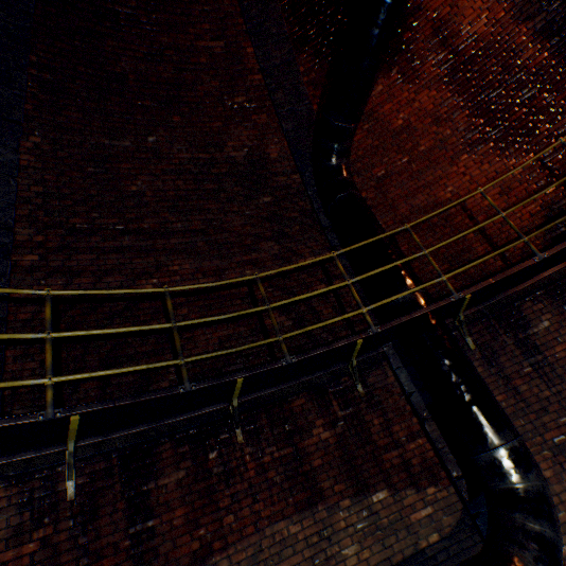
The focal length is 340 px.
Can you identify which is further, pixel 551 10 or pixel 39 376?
pixel 551 10

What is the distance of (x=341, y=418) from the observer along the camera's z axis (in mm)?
4824

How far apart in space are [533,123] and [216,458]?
280 inches

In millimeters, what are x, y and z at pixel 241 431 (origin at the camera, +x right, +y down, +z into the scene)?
(-543, 1977, 4498)

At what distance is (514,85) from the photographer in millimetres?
5620

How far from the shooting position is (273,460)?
14.5 feet

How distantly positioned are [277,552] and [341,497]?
3.23 ft

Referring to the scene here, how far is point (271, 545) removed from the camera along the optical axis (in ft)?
12.8

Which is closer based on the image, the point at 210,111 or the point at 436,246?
the point at 436,246

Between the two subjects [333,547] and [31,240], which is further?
[31,240]

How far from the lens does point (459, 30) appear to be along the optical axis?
5825mm

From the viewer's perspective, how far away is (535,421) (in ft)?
14.7

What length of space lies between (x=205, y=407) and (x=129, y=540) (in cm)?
150

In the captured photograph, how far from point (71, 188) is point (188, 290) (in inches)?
86.9

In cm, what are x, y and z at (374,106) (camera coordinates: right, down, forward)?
(174, -330, 633)

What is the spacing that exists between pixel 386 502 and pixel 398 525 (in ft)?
0.86

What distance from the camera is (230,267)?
18.9 ft

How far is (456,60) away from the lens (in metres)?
5.94

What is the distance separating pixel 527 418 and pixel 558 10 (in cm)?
629

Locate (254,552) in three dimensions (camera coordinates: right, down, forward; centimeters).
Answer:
(-31, 307, 383)

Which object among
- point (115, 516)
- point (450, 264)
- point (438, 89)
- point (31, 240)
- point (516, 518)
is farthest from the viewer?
point (438, 89)

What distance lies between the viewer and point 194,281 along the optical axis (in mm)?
5494

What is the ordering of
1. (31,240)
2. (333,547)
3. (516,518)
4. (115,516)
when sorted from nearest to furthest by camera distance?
1. (516,518)
2. (115,516)
3. (333,547)
4. (31,240)
